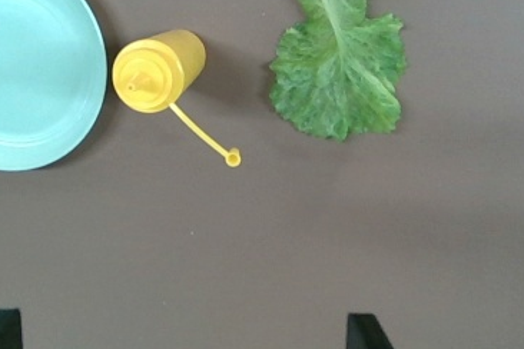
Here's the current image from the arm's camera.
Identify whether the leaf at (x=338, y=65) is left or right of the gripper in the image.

From what I can see, right.

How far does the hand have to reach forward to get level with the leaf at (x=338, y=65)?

Something like 30.9 centimeters.

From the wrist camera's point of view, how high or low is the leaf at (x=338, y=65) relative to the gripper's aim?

Estimate: 7.4 centimeters up.

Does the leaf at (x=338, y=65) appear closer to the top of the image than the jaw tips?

Yes.

